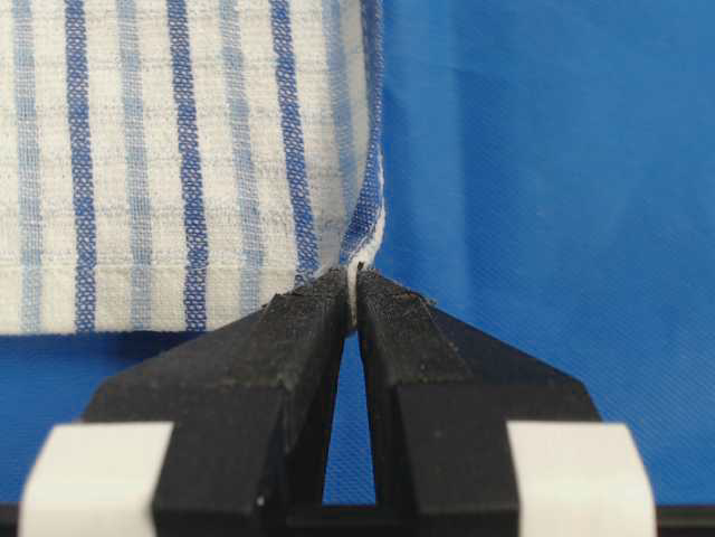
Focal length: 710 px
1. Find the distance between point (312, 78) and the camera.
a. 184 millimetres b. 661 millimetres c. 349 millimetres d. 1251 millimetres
a
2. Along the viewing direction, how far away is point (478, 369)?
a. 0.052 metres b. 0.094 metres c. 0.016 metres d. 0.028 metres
b
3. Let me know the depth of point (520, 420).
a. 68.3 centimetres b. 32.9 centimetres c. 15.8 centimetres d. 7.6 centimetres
d
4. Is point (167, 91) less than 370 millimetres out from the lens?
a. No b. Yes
b
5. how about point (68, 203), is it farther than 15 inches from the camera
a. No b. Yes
a
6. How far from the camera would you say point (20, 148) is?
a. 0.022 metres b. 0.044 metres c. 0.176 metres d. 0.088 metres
c
